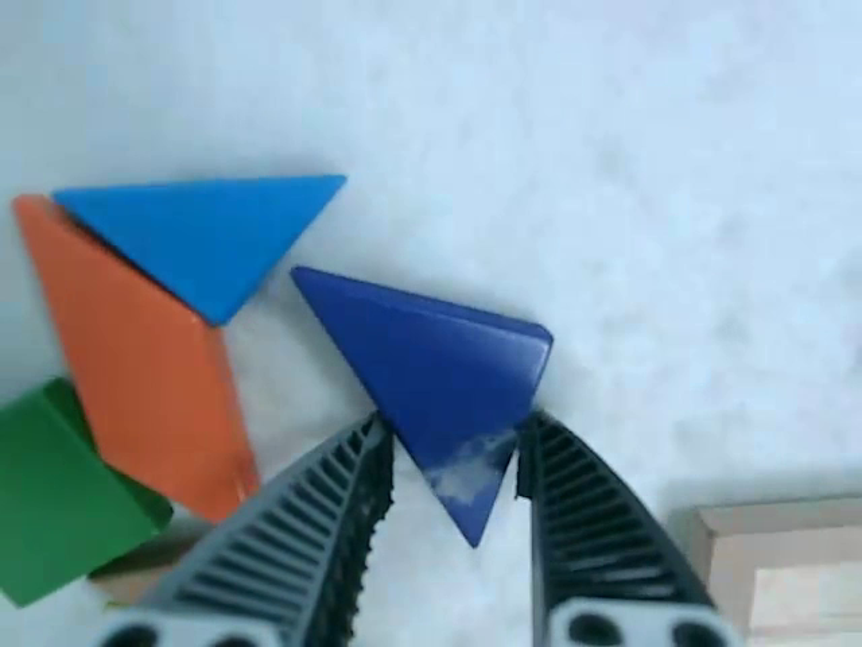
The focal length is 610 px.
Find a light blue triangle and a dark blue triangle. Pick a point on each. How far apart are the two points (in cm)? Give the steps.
Light blue triangle: pixel (202, 231), depth ≈ 9.8 cm
Dark blue triangle: pixel (431, 372), depth ≈ 10.7 cm
Gap in the image plane ≈ 4.4 cm
Depth gap = 10.7 - 9.8 = 0.9 cm
Total distance = √(gap in the image plane² + depth gap²) = √(4.4² + 0.9²) = 4.5 cm
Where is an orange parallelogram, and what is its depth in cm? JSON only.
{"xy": [136, 359], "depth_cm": 10.4}
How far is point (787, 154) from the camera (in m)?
0.10
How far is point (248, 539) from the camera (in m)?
0.09
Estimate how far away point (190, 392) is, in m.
0.11
